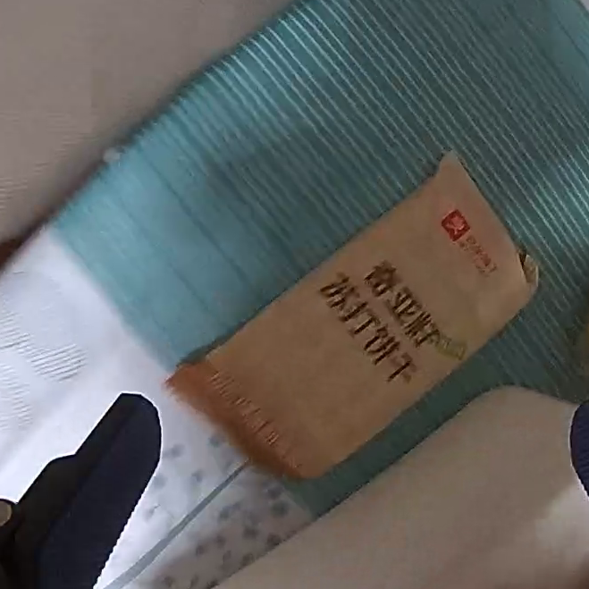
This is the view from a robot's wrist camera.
Where in the image do you see the brown paper snack packet, and how far from the camera (in inches)? (364, 340), 7.0 inches
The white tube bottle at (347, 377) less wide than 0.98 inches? I don't see the white tube bottle anywhere in the frame.
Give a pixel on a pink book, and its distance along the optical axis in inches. I can't spot any pink book.
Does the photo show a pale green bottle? No
